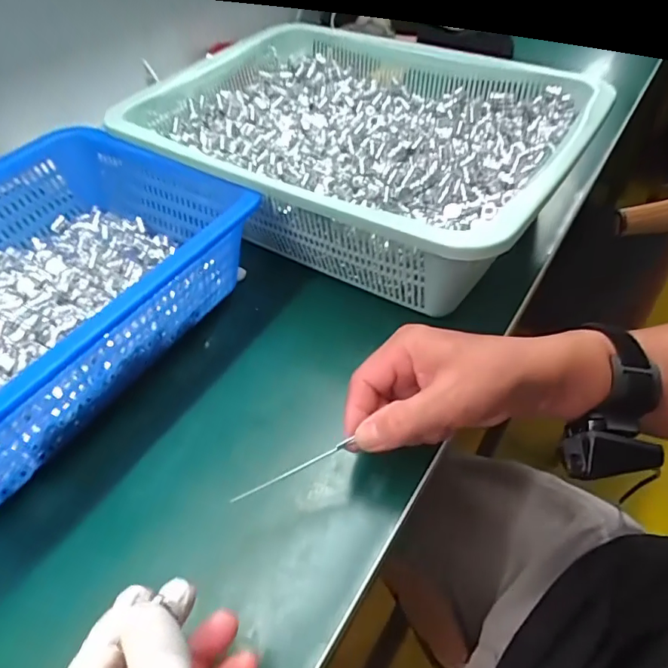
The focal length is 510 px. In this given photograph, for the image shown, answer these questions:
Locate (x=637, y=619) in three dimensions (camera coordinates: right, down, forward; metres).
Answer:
(0.244, 0.230, 0.408)

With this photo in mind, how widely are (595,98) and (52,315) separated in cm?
53.0

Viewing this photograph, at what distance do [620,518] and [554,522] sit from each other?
0.260ft

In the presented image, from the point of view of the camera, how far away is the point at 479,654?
425 millimetres

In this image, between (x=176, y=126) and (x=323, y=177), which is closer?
(x=323, y=177)

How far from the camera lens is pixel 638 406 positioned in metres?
0.342

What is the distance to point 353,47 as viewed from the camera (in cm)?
62.4

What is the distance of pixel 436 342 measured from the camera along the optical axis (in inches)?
13.00

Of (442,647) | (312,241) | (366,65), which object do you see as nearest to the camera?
(312,241)

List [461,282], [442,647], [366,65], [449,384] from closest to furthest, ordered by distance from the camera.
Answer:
[449,384] → [461,282] → [366,65] → [442,647]

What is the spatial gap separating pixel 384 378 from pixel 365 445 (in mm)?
45

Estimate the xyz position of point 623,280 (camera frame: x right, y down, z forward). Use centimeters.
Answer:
(65.4, -12.2, 114.3)

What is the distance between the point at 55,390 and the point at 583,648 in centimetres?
44.7

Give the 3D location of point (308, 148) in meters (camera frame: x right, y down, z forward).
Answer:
(-0.026, -0.194, 0.530)

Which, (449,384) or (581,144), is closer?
(449,384)

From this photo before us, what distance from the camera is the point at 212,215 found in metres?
0.475

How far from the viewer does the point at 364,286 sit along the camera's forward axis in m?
0.476

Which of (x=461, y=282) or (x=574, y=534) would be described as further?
(x=574, y=534)

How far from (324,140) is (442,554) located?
44.8cm

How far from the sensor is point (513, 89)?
543 millimetres

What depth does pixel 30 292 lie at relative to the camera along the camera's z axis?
0.428 m

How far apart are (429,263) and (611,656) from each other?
33.7 centimetres

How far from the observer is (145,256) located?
482 millimetres
